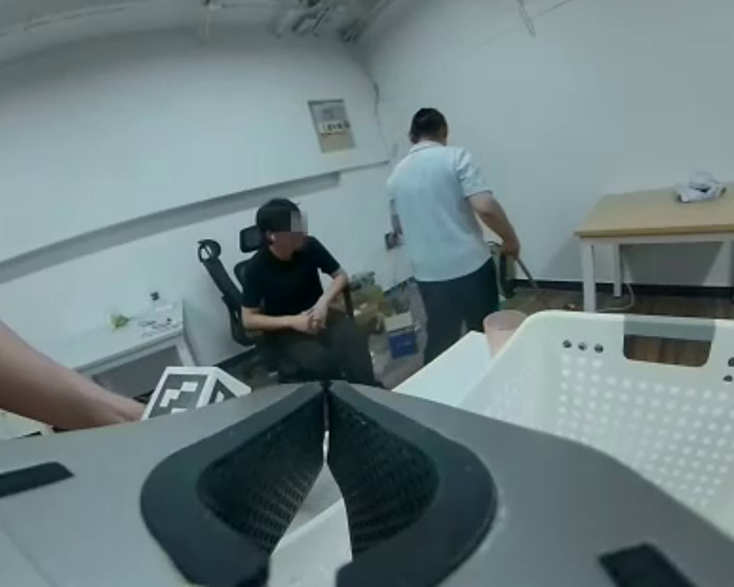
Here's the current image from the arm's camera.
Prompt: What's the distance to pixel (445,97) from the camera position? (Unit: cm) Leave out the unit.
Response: 227.3

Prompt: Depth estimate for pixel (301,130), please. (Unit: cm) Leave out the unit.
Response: 243.2

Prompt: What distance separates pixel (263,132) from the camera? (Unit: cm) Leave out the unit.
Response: 222.8

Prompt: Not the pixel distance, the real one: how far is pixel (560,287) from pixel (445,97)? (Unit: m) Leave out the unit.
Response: 1.955

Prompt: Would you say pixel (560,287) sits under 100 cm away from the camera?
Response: No

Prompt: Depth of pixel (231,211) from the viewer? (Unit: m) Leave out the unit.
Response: 2.232

